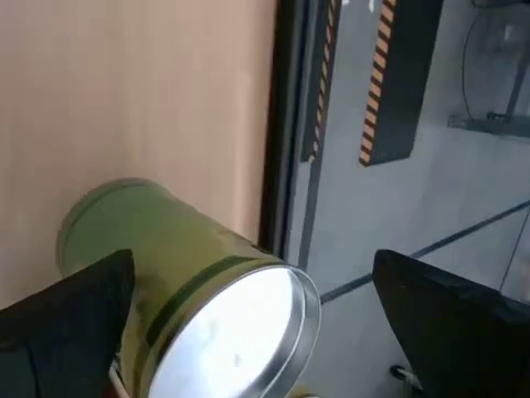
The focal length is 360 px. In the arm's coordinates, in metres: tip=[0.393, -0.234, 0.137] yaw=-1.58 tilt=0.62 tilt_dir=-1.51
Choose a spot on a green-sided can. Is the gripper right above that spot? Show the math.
Green-sided can: at (190, 293)
Spot straight below the gripper: (243, 252)
Error right in the picture ~ -0.021 m
Error up in the picture ~ -0.005 m
Picture right, in the arm's axes = (cos(yaw), sin(yaw)) = (cos(-1.58), sin(-1.58)) = (-0.009, -1.000)
Picture up, in the arm's axes = (-sin(yaw), cos(yaw)) = (1.000, -0.009)
Move = error right * picture right + error up * picture up = -0.021 * (-0.009, -1.000) + (-0.005) * (1.000, -0.009) = (-0.005, 0.021) m
New position = tip + move = (0.393, -0.234) + (-0.005, 0.021) = (0.388, -0.213) m
Distance to move = sqrt((-0.005)**2 + 0.021**2) = 0.022 m
Lined up (within 0.02 m)? 0.022 >= 0.02, so no
